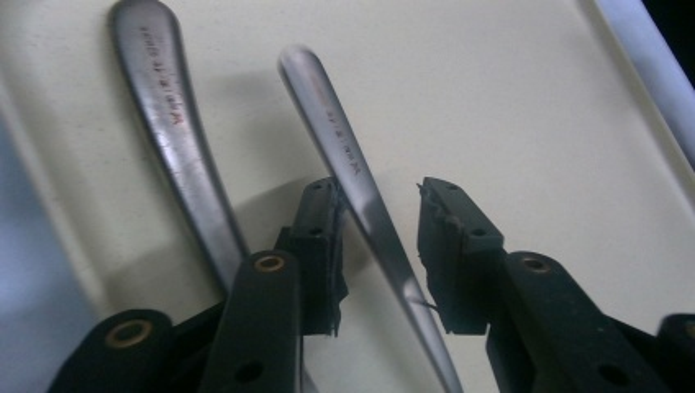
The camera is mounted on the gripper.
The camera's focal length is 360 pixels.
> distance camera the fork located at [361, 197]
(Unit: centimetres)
Depth: 9.2 centimetres.
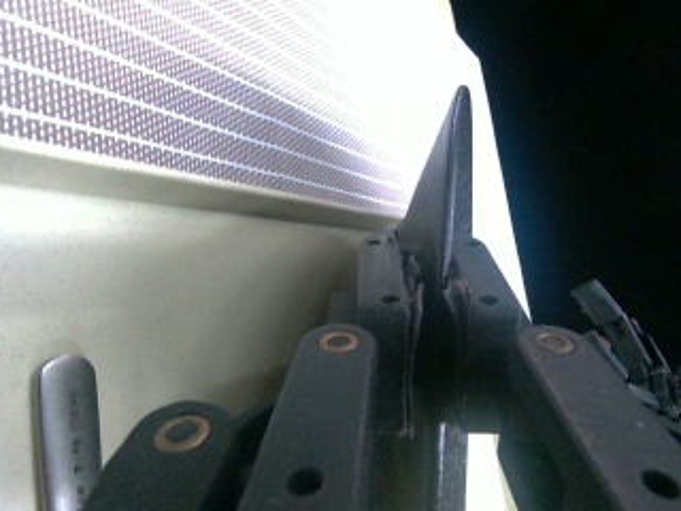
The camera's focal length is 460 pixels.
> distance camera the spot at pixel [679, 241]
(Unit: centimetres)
Depth: 99.1 centimetres.
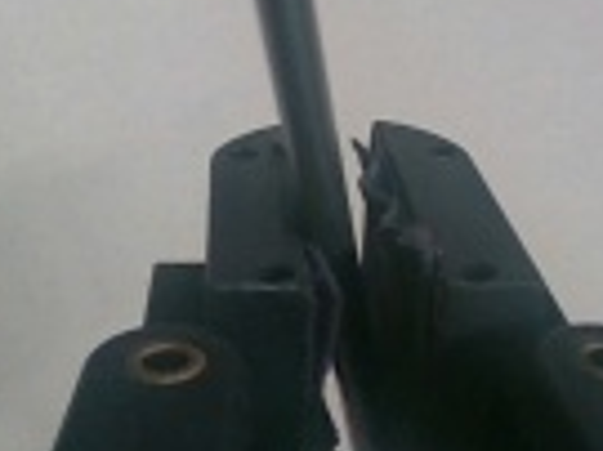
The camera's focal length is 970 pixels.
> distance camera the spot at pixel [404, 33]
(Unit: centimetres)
Depth: 24.1 centimetres.
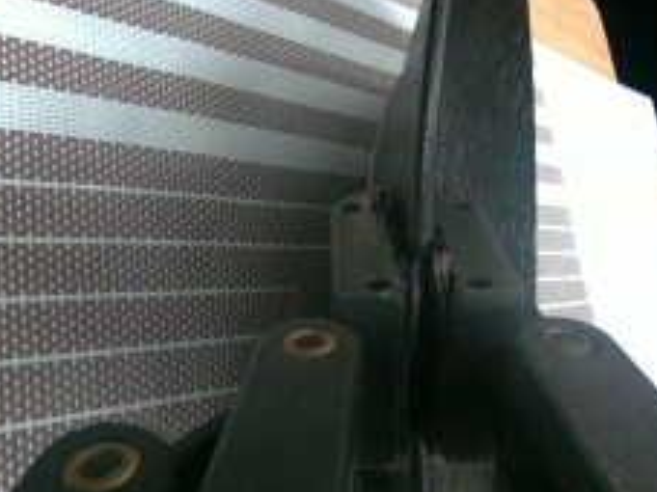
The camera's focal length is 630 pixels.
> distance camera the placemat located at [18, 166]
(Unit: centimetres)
Depth: 13.6 centimetres.
